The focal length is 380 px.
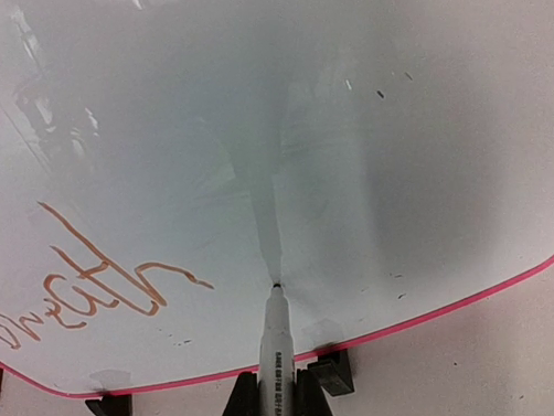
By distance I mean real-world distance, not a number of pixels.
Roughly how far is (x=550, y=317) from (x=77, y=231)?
226 mm

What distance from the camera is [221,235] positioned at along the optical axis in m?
0.122

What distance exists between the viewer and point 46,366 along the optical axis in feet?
0.632

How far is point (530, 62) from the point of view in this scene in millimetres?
85

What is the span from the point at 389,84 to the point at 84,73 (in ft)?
0.250

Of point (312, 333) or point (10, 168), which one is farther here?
point (312, 333)

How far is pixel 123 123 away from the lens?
0.300 feet

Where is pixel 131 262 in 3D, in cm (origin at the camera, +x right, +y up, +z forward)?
(-5.2, -2.0, 12.9)

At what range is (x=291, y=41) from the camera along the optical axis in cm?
8.1

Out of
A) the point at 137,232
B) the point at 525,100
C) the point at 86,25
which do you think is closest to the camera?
the point at 86,25

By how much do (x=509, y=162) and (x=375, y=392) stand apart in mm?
138

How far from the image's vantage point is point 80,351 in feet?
0.579

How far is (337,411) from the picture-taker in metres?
0.186

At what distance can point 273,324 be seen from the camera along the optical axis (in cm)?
11.4

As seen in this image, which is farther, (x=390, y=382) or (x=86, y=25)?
(x=390, y=382)

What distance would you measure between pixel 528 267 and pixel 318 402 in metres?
0.140

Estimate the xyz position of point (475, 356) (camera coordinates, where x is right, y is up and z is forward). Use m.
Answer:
(0.104, -0.080, 0.172)
